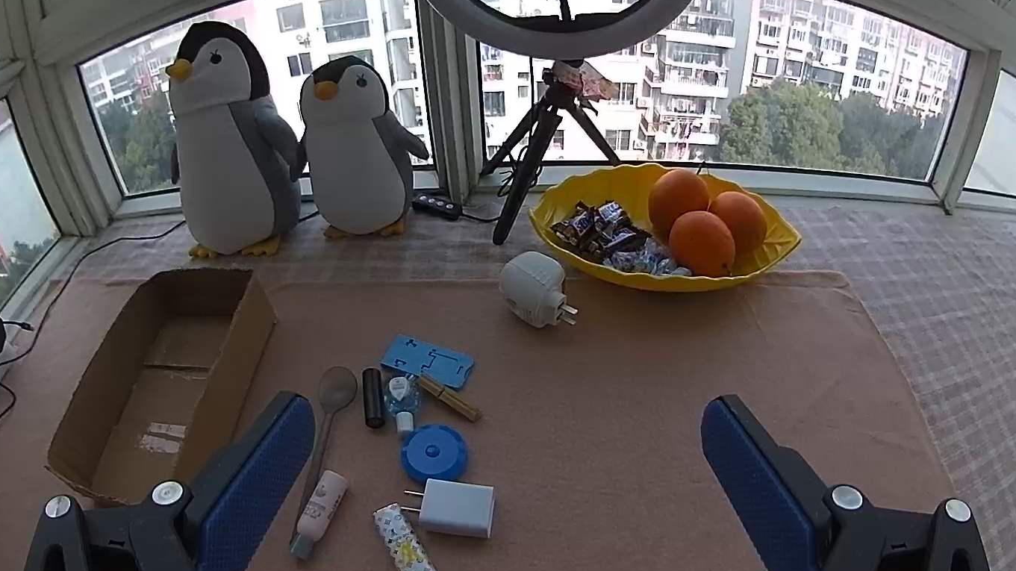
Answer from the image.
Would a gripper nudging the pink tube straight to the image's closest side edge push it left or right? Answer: Left.
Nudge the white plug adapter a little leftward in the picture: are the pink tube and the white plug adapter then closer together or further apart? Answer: Closer together.
